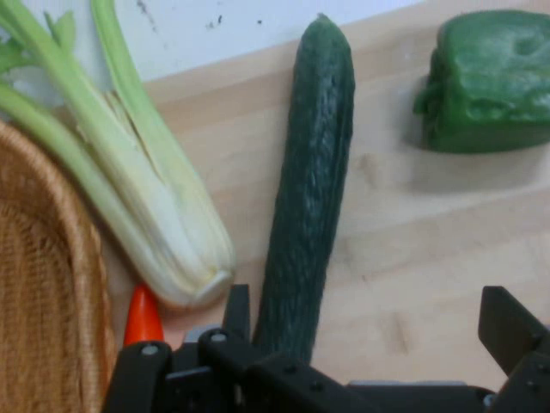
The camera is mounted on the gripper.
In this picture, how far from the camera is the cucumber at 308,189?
Around 0.289m

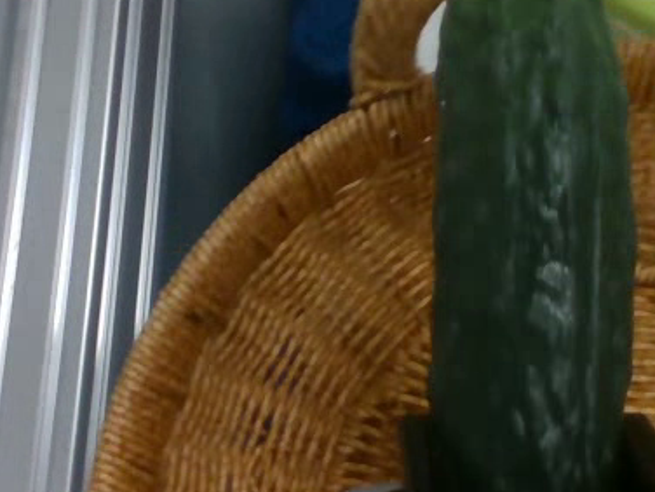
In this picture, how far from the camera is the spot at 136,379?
Around 0.309m

